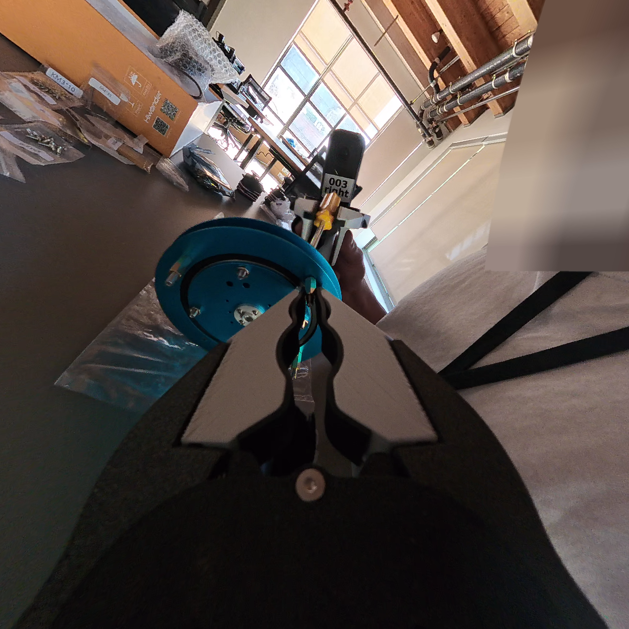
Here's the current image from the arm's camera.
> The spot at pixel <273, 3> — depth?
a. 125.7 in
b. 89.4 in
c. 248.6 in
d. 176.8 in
d. 176.8 in
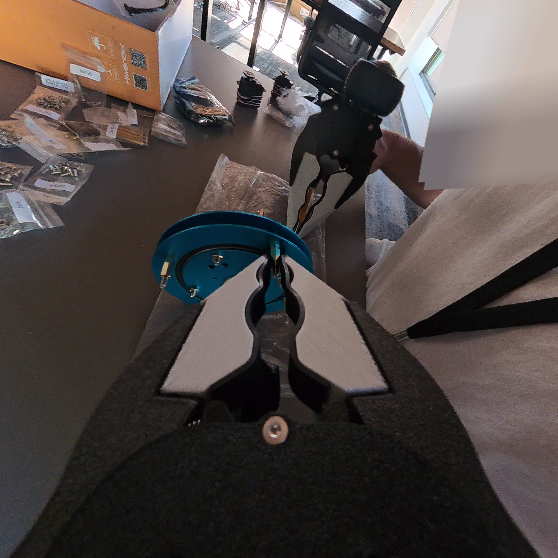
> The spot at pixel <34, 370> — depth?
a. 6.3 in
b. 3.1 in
a. 6.3 in
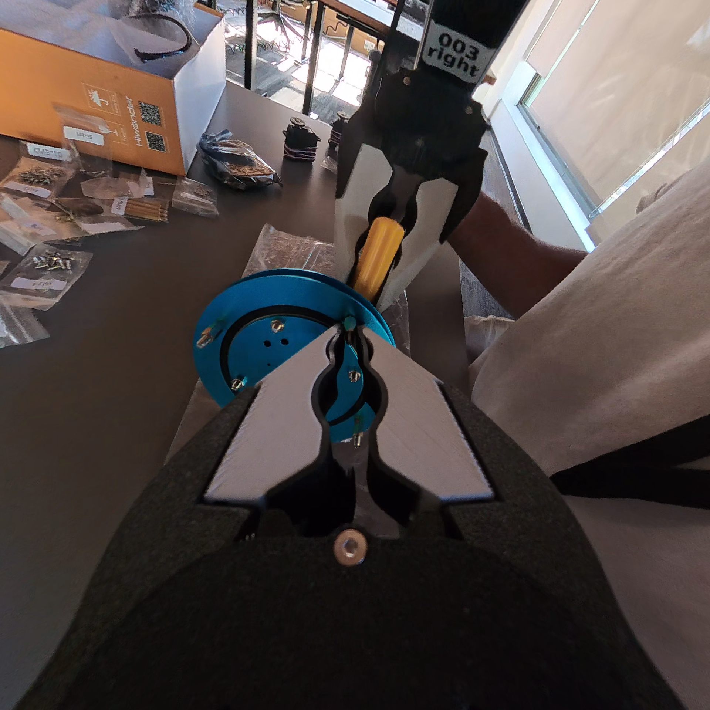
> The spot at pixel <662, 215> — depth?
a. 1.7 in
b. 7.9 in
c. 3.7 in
b. 7.9 in
